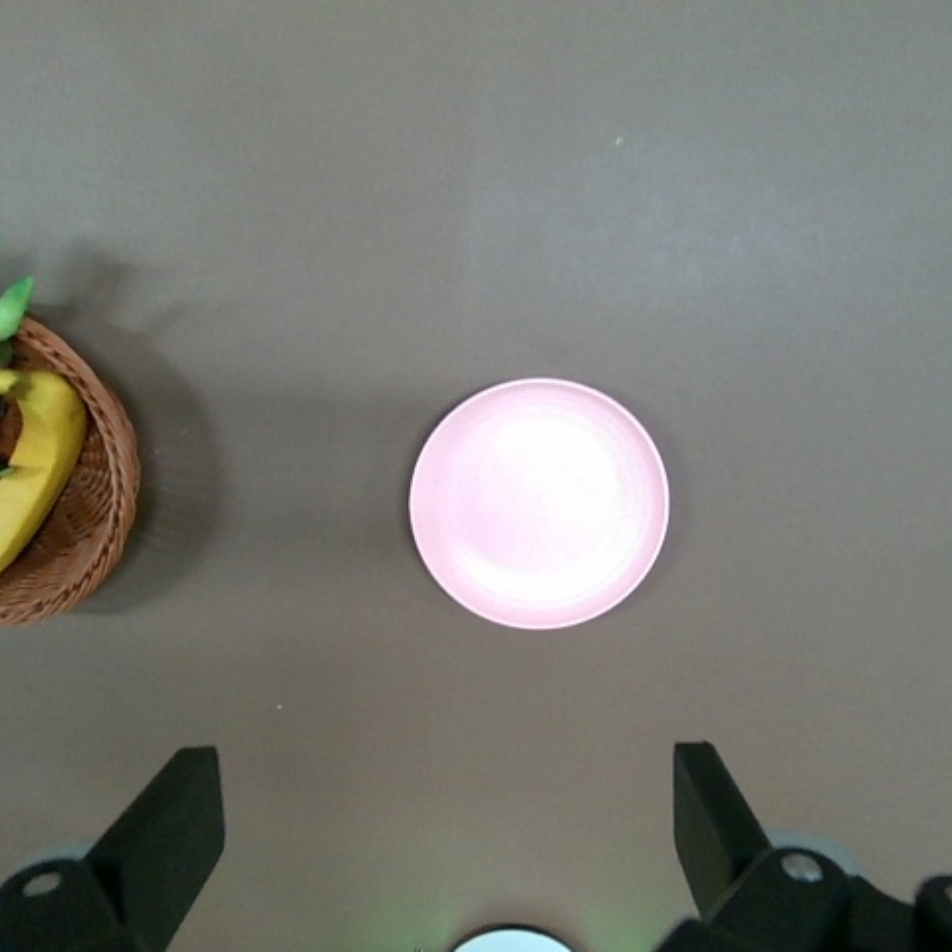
I need the width of the pale pink plate. ~19.7 centimeters.
Kindly provide the distance between the pale pink plate at (540, 502) and the yellow banana at (22, 482). ~38.7 centimeters.
Tell me the distance from the viewpoint to the yellow banana. ~56.5 centimeters.
